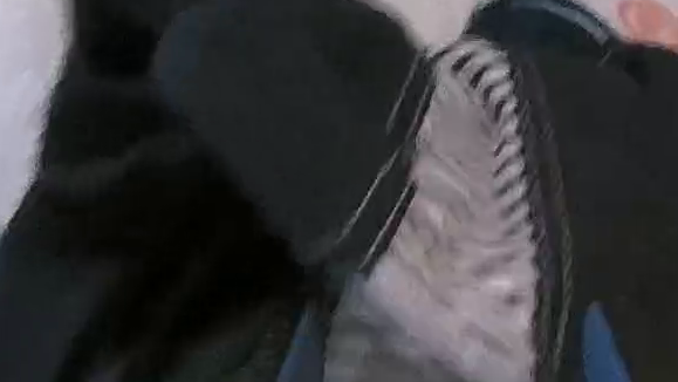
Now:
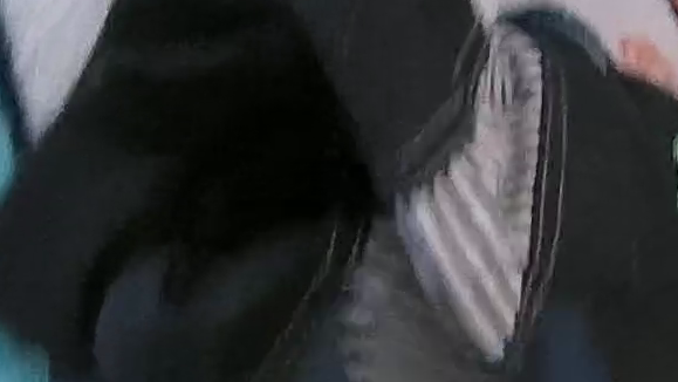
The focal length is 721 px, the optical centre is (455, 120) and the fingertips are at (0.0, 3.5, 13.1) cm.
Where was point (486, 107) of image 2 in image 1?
[444, 145]
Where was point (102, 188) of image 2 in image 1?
[62, 302]
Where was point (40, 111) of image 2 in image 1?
[4, 233]
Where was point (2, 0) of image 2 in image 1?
out of view
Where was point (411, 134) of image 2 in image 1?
[351, 206]
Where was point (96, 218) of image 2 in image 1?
[57, 334]
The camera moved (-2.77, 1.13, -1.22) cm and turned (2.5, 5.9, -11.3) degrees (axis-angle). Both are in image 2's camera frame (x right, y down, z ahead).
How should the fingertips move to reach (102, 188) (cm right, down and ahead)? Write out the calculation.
Match in image 1: (62, 302)
Lens distortion: too large to triangulate
Depth by eye ≈ 11.4 cm
Right of the camera ≈ -6.1 cm
Down from the camera ≈ 1.2 cm
Offset = (right, down, depth) - fingertips = (-6.1, 1.2, 11.4) - (0.0, 3.5, 13.1) = (-6.1, -2.3, -1.7) cm
If I closed now, would that point be between the fingertips? no
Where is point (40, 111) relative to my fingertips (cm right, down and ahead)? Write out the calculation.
Match in image 1: (4, 233)
Lens distortion: too large to triangulate
Depth by eye ≈ 13.8 cm
Right of the camera ≈ -9.0 cm
Down from the camera ≈ -0.2 cm
Offset = (right, down, depth) - fingertips = (-9.0, -0.2, 13.8) - (0.0, 3.5, 13.1) = (-9.0, -3.7, 0.7) cm
If I closed now, would that point be between the fingertips? no
